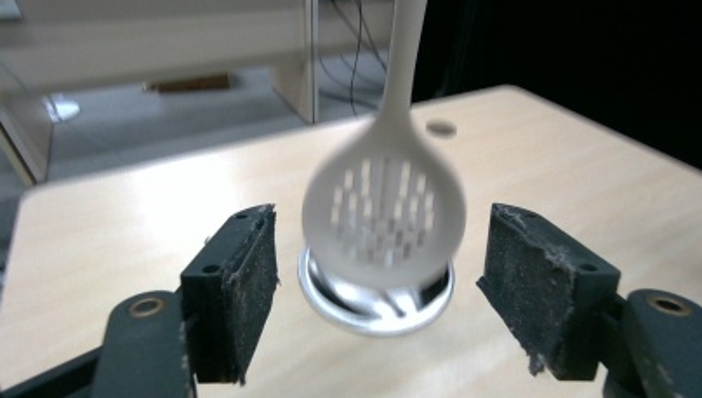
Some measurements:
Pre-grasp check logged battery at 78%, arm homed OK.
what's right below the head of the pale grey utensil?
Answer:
A round, shiny metal object is on the table below the utensil's head.
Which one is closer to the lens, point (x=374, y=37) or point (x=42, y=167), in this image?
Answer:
point (x=42, y=167)
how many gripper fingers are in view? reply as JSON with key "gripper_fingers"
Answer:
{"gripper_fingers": 2}
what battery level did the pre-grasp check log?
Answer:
The pre-grasp check logged the battery at 78%.
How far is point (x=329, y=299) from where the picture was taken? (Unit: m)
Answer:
0.33
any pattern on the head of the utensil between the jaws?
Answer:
Yes, it has a group of narrow, elongated slots across the middle.
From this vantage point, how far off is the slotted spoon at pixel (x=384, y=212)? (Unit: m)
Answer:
0.23
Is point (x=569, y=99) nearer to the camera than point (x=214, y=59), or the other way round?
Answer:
point (x=569, y=99)
